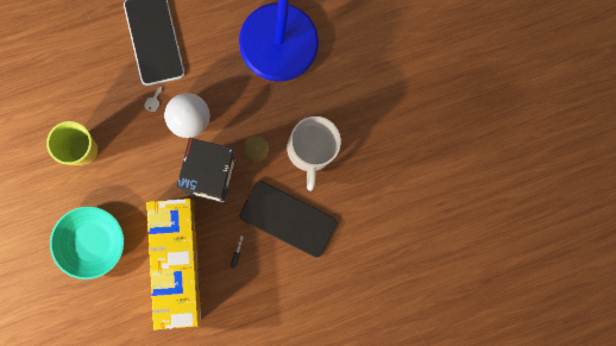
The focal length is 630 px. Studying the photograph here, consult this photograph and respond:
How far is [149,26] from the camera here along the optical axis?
108.8cm

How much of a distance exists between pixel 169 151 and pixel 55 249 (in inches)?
9.59

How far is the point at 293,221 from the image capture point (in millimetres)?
1080

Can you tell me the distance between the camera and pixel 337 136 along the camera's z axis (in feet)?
3.407

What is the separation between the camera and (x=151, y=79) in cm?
108.0

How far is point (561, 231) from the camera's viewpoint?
3.720ft

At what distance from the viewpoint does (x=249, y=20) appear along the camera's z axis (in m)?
1.097

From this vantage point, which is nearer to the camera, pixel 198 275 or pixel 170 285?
pixel 170 285

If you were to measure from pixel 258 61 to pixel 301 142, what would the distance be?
157 millimetres

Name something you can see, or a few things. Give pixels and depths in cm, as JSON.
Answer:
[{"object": "ball", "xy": [187, 115], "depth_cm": 101.5}, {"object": "phone", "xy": [288, 219], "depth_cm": 108.0}, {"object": "mug", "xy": [313, 145], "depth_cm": 110.1}, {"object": "cup", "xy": [71, 144], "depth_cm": 105.9}]

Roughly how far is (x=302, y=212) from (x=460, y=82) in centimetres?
36.8

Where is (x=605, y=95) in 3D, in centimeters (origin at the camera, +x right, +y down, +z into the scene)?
(54.0, -14.0, 116.7)

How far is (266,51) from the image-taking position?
1094 millimetres

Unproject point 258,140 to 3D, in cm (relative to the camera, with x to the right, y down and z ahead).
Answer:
(-8.3, -5.3, 105.6)

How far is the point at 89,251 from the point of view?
41.17 inches

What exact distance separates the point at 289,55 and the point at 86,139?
37.5 cm
